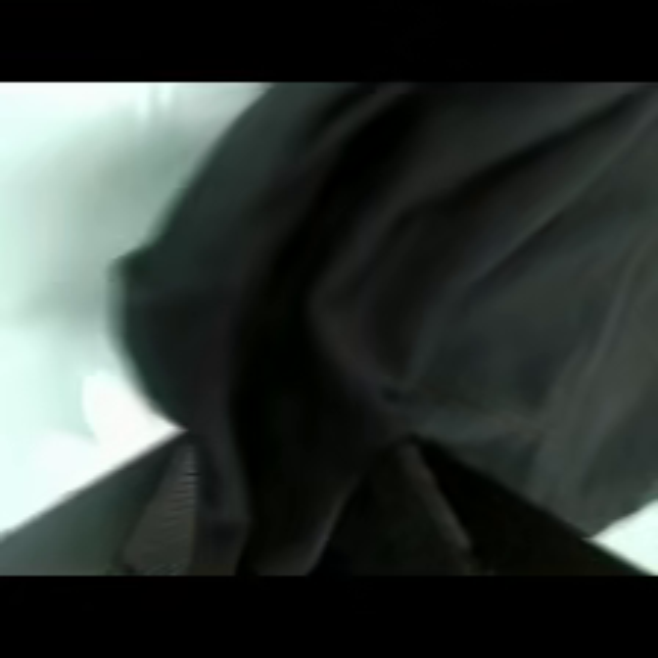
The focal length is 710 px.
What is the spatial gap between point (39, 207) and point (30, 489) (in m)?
0.078

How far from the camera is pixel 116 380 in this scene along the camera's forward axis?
0.648 feet

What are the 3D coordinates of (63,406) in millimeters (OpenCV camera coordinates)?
(-66, 18, 191)

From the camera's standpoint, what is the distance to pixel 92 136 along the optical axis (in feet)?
0.557

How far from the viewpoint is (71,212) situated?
0.571ft

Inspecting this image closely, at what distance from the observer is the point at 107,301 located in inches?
7.39

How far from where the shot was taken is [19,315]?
0.577 ft

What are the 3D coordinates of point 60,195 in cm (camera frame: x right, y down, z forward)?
(-6.0, -3.5, 17.1)

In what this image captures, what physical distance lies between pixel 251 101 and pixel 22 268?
0.074 meters

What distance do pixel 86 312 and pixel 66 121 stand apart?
48mm

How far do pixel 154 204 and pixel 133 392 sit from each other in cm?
5.4

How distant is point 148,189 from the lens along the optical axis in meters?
0.183

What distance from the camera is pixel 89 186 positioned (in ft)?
0.571

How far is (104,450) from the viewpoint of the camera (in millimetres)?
203

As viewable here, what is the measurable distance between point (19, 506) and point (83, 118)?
0.105 metres

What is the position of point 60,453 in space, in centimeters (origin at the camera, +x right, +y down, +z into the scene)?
(-6.8, 3.1, 19.5)

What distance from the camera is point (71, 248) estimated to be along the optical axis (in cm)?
17.7
